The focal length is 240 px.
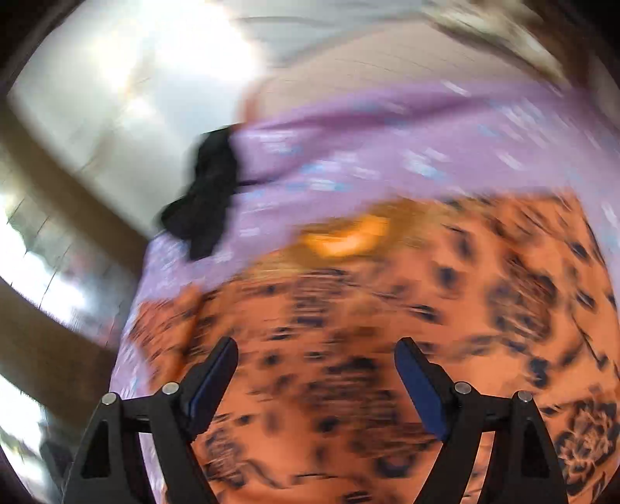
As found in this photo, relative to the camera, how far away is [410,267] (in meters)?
0.194

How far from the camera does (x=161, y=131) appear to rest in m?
0.657

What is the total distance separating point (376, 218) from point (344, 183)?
0.358ft

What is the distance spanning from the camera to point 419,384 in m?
0.080

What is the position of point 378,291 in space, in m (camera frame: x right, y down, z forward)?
(0.054, 0.016, 0.196)

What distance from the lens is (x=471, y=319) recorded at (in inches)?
5.65

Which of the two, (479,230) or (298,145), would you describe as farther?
(298,145)

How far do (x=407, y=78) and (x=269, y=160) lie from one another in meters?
0.314

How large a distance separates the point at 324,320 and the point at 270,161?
0.369 m

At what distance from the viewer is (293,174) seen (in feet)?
1.283

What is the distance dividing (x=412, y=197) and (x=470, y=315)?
0.490 feet

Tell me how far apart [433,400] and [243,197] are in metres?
0.471

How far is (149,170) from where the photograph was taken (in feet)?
2.633

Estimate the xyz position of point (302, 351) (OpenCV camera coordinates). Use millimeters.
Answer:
(-10, 71, 206)

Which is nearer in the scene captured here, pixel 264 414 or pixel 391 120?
pixel 264 414

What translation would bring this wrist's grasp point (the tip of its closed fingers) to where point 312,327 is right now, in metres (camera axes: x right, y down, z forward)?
(-0.003, 0.014, 0.085)

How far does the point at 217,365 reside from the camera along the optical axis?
8.8 cm

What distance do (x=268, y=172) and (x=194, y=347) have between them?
0.356 m

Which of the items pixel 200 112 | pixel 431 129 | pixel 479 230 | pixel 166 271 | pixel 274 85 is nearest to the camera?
pixel 479 230

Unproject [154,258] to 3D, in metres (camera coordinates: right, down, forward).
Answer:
(-0.495, -0.046, 0.624)

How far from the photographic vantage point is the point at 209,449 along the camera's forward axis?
189mm

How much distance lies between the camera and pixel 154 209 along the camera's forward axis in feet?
3.249

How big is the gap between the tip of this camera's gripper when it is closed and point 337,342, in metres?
0.071

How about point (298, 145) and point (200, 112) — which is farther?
point (200, 112)

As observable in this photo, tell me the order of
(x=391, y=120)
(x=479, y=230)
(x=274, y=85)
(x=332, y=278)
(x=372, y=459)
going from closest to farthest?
(x=372, y=459), (x=479, y=230), (x=332, y=278), (x=391, y=120), (x=274, y=85)

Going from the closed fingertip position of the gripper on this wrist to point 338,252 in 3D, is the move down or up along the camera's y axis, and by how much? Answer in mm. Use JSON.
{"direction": "up", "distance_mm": 58}

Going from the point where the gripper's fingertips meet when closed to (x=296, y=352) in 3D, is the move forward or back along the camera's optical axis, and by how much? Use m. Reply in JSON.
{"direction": "forward", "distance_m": 0.079}
